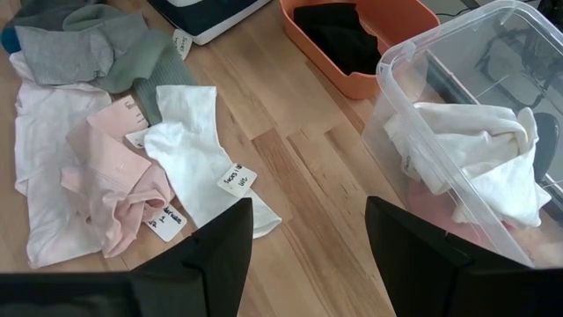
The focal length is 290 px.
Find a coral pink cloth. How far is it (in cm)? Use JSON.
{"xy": [118, 186], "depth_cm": 31.5}
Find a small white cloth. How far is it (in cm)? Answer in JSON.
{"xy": [51, 106], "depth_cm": 39.2}
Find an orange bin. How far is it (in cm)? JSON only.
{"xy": [393, 18], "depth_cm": 41.4}
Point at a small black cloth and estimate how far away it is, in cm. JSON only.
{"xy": [327, 21], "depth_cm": 40.6}
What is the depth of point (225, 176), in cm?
36.1
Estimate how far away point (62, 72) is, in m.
0.396
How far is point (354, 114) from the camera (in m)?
0.408
